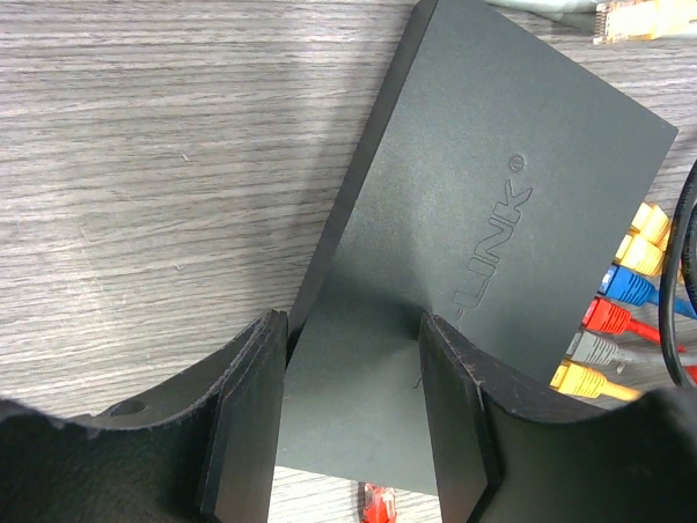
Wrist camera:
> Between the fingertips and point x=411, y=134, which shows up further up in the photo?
point x=411, y=134
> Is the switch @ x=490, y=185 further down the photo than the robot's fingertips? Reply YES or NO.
NO
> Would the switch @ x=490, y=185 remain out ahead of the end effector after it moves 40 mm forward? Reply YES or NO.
NO
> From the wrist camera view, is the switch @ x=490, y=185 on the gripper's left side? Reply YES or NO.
NO
